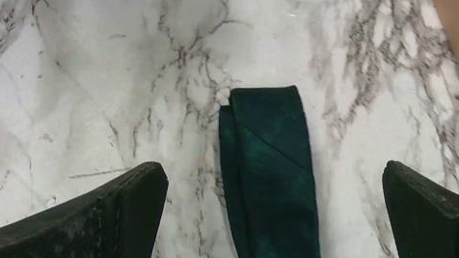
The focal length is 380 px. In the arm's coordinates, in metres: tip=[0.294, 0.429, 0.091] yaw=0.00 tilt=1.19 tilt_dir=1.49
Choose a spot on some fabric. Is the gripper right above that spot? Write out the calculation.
Fabric: pixel (269, 187)
Spot straight below the gripper: (261, 184)
Error right in the image ≈ 0.004 m
Error up in the image ≈ -0.001 m
Image right, in the arm's axes = (cos(yaw), sin(yaw)) = (cos(0.00), sin(0.00)) = (1.000, 0.000)
Image up, in the arm's axes = (-sin(yaw), cos(yaw)) = (0.000, 1.000)
Move = error right * image right + error up * image up = 0.004 * (1.000, 0.000) + (-0.001) * (0.000, 1.000) = (0.004, -0.001) m
Target = tip + move = (0.294, 0.429) + (0.004, -0.001) = (0.298, 0.428) m
Distance to move = sqrt(0.004^2 + (-0.001)^2) = 0.004 m
Lined up (within 0.02 m)? 0.004 < 0.02, so yes
